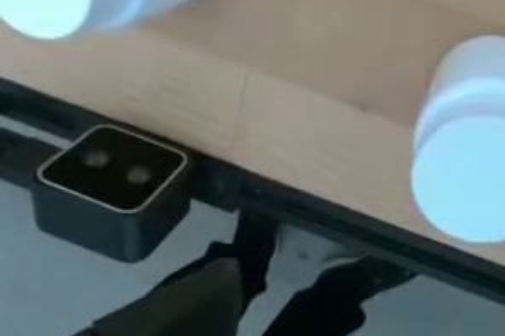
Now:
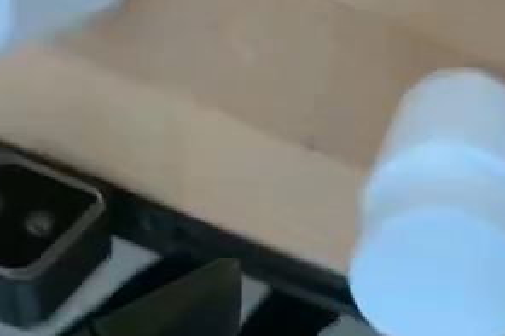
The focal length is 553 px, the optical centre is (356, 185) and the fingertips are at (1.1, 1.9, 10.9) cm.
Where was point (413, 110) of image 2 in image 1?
[452, 65]
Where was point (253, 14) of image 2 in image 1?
out of view
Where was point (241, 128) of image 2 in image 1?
[305, 95]
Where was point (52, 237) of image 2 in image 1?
[152, 187]
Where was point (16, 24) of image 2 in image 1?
[146, 3]
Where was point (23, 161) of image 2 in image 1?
[118, 128]
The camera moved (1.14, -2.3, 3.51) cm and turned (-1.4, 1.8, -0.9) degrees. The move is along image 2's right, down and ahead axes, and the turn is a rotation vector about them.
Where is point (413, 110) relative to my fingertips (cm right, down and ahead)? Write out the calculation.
Same point in image 1: (452, 65)
Lens distortion: small
Corrected for the turn = (452, 65) rotated by (1.4, -1.8, 0.9) degrees = (437, 53)
Parallax in y = 53 - 110 = -57 px
Pixels from centre = 53 - 185 = -132 px
Depth = (focal length * move down - pixels from centre * move ahead) / parallax = (553 * (-2.3) - (-132) * 3.51) / (-57) = (-1271.9 - (-463.32)) / (-57) = -808.58 / (-57) = 14.2 cm
Right of the camera = (x - centre x) * depth / focal length = (413 - 356) * 14.2 / 553 = 1.5 cm
Down from the camera = (y - centre y) * depth / focal length = (110 - 185) * 14.2 / 553 = -1.9 cm
Offset = (right, down, depth) - fingertips = (1.5, -1.9, 14.2) - (1.1, 1.9, 10.9) = (0.4, -3.8, 3.3) cm
Between the fingers? no
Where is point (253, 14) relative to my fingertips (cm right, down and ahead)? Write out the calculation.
Same point in image 1: out of view, so can't triangulate
Estimated depth: about 16.2 cm
Right of the camera = (x - centre x) * depth / focal length = (253 - 356) * 16.2 / 553 = -3.0 cm
Down from the camera = (y - centre y) * depth / focal length = (14 - 185) * 16.2 / 553 = -5.0 cm
Offset = (right, down, depth) - fingertips = (-3.0, -5.0, 16.2) - (1.1, 1.9, 10.9) = (-4.1, -6.9, 5.3) cm
Between the fingers? no
